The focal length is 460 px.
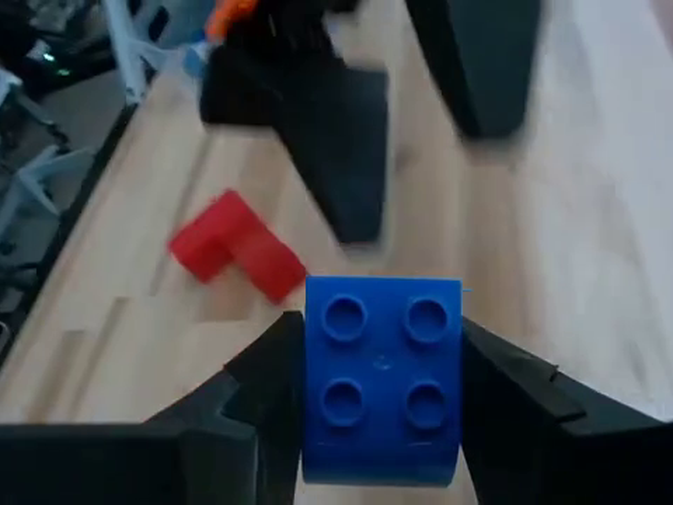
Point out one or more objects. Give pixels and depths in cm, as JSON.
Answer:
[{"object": "blue block", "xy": [380, 378], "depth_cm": 8.9}]

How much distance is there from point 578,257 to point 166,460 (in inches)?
9.37

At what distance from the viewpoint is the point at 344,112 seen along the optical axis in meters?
0.145

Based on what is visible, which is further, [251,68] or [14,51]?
[14,51]

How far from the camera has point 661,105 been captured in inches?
10.24

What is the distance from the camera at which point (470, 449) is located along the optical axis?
0.085 m

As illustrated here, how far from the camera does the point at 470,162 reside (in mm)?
292

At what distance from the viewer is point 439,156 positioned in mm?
306

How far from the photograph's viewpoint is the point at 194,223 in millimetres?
321

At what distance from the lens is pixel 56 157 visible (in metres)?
2.383

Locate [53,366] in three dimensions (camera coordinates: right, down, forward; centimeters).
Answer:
(-21.5, 8.7, 34.3)

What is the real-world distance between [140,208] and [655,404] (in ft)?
1.306

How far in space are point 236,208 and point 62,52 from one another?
55.5cm

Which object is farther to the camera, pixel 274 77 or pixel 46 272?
pixel 46 272

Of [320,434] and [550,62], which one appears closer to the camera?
[320,434]

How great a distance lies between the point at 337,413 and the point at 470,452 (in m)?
0.026

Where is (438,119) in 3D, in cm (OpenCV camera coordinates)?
(7.2, -9.4, 32.6)

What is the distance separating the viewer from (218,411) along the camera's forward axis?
0.062 meters
